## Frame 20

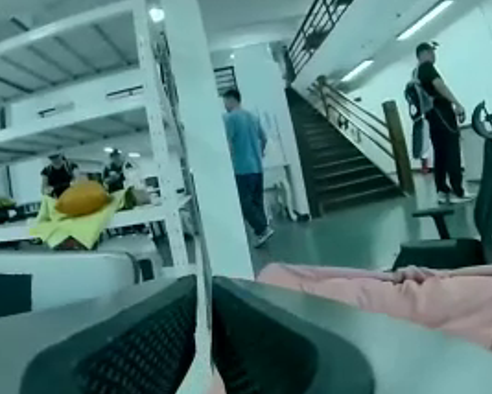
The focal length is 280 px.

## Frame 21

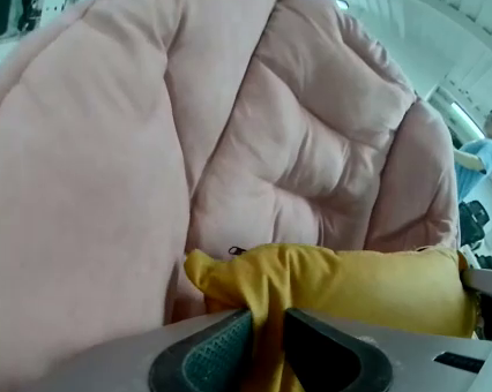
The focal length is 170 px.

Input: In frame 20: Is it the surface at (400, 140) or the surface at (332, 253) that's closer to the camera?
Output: The surface at (332, 253)
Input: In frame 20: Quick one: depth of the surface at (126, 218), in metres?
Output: 0.94 m
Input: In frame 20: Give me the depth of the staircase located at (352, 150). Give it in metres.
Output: 4.09 m
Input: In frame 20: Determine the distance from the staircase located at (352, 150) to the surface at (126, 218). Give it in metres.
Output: 3.83 m
